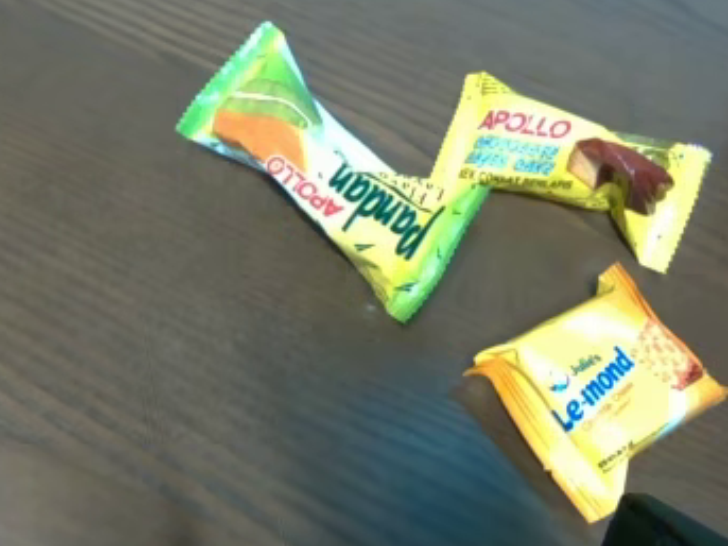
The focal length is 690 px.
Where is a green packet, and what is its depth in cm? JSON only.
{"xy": [393, 217], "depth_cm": 24.0}
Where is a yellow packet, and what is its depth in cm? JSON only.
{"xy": [601, 381], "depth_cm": 21.8}
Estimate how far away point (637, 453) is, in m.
0.23
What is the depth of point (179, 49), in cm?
32.4
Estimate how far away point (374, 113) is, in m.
0.32
